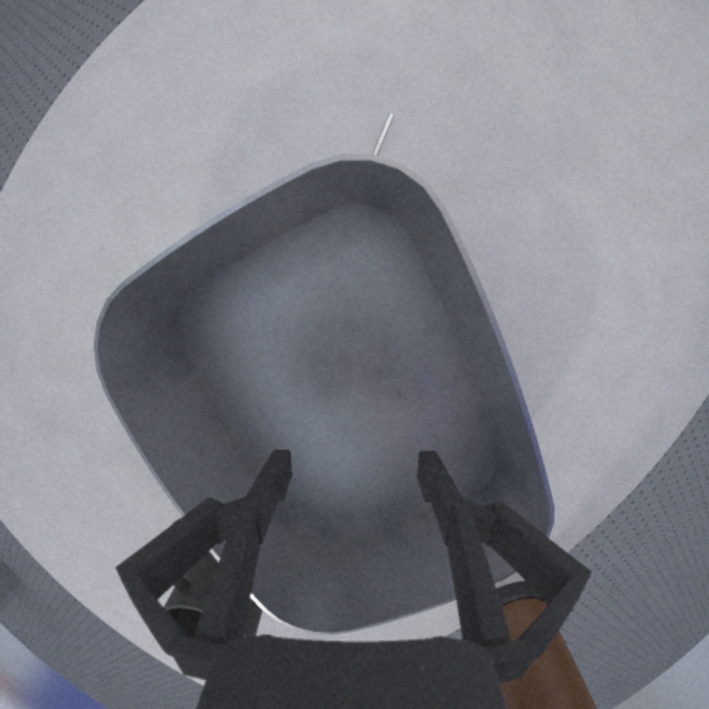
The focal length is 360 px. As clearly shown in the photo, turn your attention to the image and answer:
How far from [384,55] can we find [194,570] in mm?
390

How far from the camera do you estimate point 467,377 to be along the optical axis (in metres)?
0.232

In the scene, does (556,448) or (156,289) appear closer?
(156,289)

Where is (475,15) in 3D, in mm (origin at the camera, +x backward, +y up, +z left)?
(-178, 262, -94)

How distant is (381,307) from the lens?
0.733 feet

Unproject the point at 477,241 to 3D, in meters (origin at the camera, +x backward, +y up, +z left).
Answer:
(-0.217, 0.074, -0.081)

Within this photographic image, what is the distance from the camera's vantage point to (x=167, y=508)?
0.263 metres

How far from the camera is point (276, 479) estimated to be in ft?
0.486

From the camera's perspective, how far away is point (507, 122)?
0.650ft

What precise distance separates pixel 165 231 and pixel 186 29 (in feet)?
0.587

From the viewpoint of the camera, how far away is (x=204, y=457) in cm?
20.4

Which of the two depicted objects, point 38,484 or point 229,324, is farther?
point 38,484

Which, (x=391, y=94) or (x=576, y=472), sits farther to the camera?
(x=576, y=472)

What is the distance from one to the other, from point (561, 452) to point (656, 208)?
0.220m

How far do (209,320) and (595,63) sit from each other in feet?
1.229

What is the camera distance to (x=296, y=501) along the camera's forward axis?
0.832 ft

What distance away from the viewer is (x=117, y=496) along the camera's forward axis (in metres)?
0.263

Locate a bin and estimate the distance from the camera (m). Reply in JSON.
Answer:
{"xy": [329, 382], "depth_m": 0.234}
